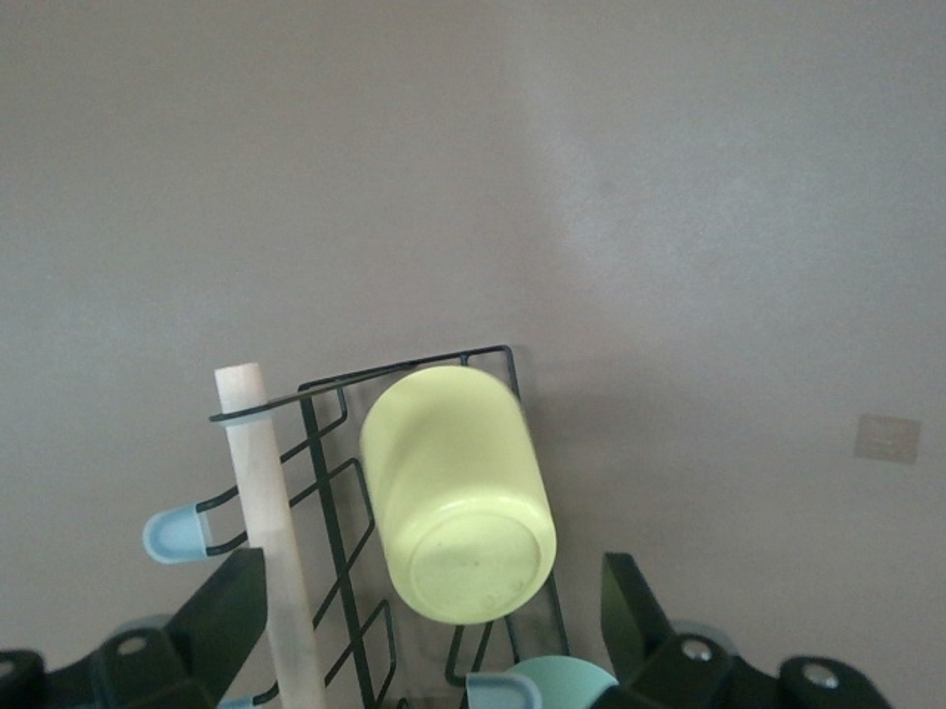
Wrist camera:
- Planning a pinch grasp: is the yellow cup at (460, 495) narrower than the 100 mm finger gap?
- Yes.
- which of the yellow cup at (460, 495) and the pale green cup at (575, 684) does the camera see from farther away
- The pale green cup.
- Need the yellow cup at (460, 495)'s length. Give it in millimetres.
- 98 mm.
